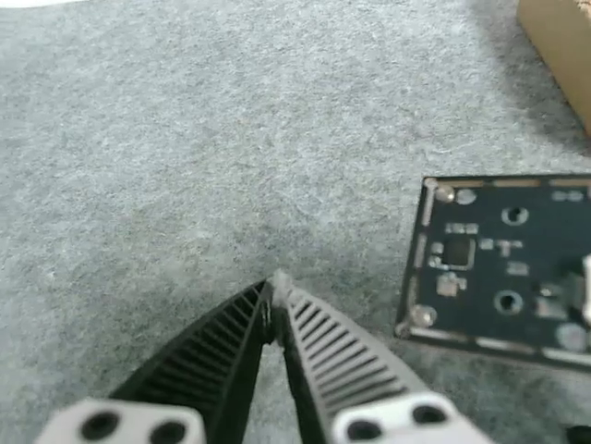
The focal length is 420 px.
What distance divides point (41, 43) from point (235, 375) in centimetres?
44.6

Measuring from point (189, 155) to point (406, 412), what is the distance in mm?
238

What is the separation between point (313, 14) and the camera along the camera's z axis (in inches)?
13.93

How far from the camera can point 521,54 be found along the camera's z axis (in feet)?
0.933

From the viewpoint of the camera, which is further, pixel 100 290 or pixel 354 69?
pixel 354 69

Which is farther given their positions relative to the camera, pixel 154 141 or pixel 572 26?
pixel 154 141

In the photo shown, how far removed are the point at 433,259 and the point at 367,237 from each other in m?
0.082

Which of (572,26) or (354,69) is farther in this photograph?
(354,69)

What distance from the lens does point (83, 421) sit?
72 millimetres

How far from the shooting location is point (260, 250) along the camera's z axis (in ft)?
0.747

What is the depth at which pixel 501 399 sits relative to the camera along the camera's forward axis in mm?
168

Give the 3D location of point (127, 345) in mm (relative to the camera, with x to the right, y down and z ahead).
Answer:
(-84, 61, 209)

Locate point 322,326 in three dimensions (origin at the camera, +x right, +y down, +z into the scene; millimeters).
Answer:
(7, 26, 105)

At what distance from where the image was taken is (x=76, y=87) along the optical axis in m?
0.351

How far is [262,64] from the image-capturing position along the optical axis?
32.5cm

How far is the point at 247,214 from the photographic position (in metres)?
0.243

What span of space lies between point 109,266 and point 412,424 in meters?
0.209

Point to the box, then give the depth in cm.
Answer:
(562, 42), 24.6 cm
